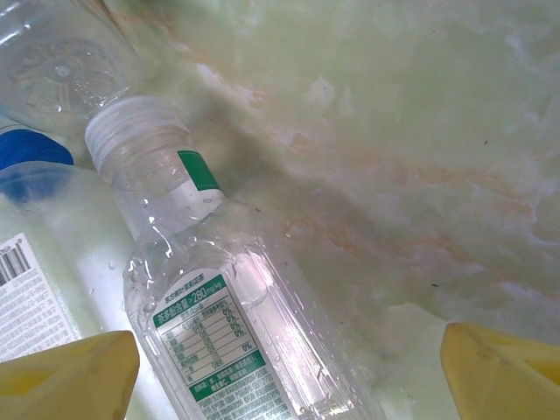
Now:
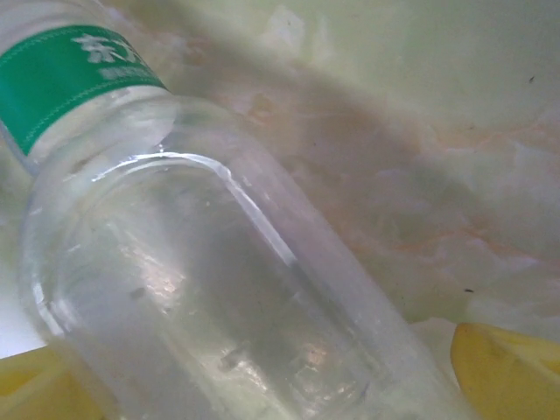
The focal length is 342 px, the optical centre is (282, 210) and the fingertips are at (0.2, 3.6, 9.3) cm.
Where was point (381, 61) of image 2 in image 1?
[385, 120]
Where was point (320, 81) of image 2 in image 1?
[342, 129]
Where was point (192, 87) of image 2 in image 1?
[251, 124]
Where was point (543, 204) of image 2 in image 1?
[490, 228]
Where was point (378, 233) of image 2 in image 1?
[373, 237]
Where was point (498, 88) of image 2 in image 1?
[463, 146]
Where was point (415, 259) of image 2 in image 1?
[398, 259]
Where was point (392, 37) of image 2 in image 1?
[394, 104]
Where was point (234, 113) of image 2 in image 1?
[280, 144]
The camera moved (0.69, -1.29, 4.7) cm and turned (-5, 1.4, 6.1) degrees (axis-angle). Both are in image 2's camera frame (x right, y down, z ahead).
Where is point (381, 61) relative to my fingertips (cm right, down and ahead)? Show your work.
In image 1: (385, 120)
Lens distortion: small
Corrected for the turn = (385, 120) rotated by (5, -1.4, -6.1) degrees = (367, 78)
Shift in y = 78 - 61 = 17 px
Pixels from centre = 78 - 210 = -132 px
Depth = (focal length × move down - pixels from centre × move ahead) / shift = (342 × (-1.29) - (-132) × 4.7) / 17 = (-441.18 - (-620.4)) / 17 = 179.22 / 17 = 10.5 cm
Right of the camera = (x - centre x) × depth / focal length = (381 - 282) × 10.5 / 342 = 3.0 cm
Down from the camera = (y - centre y) × depth / focal length = (61 - 210) × 10.5 / 342 = -4.6 cm
From the fingertips = (right, down, depth) - fingertips = (3.0, -4.6, 10.5) - (0.2, 3.6, 9.3) = (2.8, -8.2, 1.2) cm
Between the fingers? no
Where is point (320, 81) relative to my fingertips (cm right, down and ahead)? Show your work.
In image 1: (342, 129)
Lens distortion: small
Corrected for the turn = (342, 129) rotated by (5, -1.4, -6.1) degrees = (324, 91)
Shift in y = 91 - 81 = 10 px
Pixels from centre = 91 - 210 = -119 px
Depth = (focal length × move down - pixels from centre × move ahead) / shift = (342 × (-1.29) - (-119) × 4.7) / 10 = (-441.18 - (-559.3)) / 10 = 118.12 / 10 = 11.8 cm
Right of the camera = (x - centre x) × depth / focal length = (320 - 282) × 11.8 / 342 = 1.3 cm
Down from the camera = (y - centre y) × depth / focal length = (81 - 210) × 11.8 / 342 = -4.5 cm
From the fingertips = (right, down, depth) - fingertips = (1.3, -4.5, 11.8) - (0.2, 3.6, 9.3) = (1.1, -8.1, 2.5) cm
Between the fingers? no
